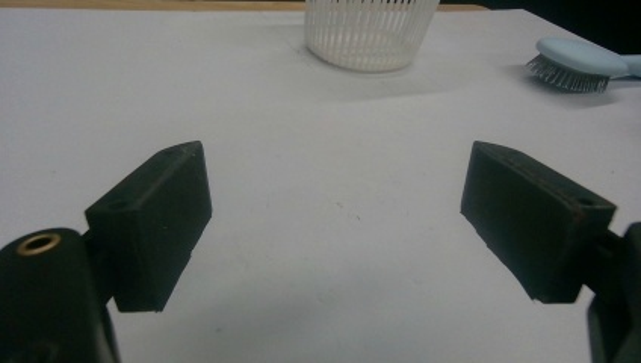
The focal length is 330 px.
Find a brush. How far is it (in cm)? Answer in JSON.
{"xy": [575, 65], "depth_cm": 34.5}
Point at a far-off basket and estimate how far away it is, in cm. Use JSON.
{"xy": [363, 34], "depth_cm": 30.0}
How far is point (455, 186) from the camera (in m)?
0.23
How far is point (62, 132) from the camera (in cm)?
20.2
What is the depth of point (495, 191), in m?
0.09
